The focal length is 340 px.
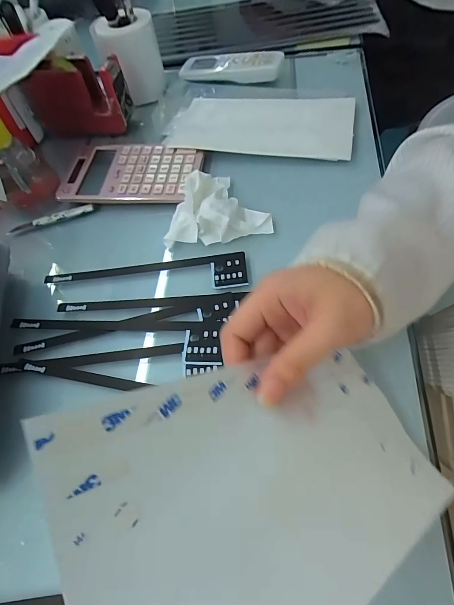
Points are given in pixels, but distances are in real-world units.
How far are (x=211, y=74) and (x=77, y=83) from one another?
0.659 ft

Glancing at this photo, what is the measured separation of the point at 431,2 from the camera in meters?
0.88

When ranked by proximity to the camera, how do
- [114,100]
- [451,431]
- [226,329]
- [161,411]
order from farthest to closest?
1. [114,100]
2. [451,431]
3. [226,329]
4. [161,411]

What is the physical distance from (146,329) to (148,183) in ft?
0.66

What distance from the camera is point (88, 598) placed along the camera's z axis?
0.11m

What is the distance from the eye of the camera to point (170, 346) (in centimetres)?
31.5

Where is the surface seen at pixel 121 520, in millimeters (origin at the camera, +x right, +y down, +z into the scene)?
(-44, 90, 128)

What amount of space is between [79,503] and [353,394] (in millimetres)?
191

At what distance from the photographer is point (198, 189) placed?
1.247 ft

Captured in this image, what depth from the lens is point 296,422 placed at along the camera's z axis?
20.5cm

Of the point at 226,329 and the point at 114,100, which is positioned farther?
the point at 114,100

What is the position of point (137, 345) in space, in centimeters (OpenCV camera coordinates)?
(-8.6, 4.4, 31.9)

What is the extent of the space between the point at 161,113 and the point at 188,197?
0.23 meters

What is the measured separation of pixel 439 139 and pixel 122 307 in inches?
12.61

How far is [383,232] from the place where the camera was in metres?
0.22

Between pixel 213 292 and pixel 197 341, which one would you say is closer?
pixel 197 341

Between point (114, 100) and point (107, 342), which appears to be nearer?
point (107, 342)

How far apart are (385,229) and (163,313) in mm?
209

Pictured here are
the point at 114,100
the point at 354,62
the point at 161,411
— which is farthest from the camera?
the point at 354,62

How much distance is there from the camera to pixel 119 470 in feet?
0.45

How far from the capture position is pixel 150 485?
5.60 inches

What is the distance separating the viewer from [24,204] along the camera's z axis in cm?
45.8

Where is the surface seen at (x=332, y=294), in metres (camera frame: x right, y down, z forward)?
(0.062, -0.002, 0.201)
